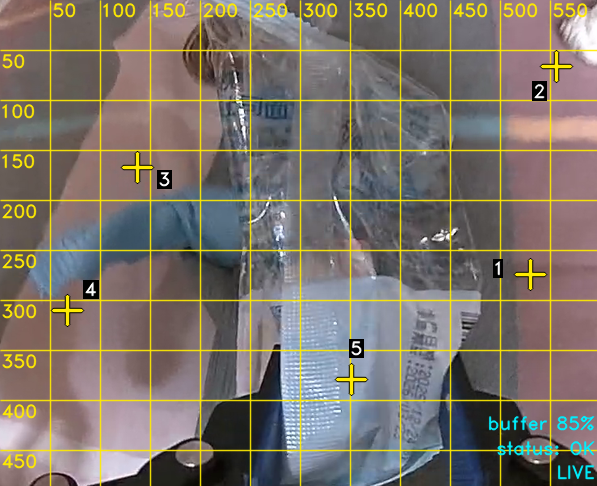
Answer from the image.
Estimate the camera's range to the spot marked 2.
24.8 cm
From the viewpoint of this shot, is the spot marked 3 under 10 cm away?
No
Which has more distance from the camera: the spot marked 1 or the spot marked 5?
The spot marked 1
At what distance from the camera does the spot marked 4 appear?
23.9 cm
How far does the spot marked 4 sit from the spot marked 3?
9.2 cm
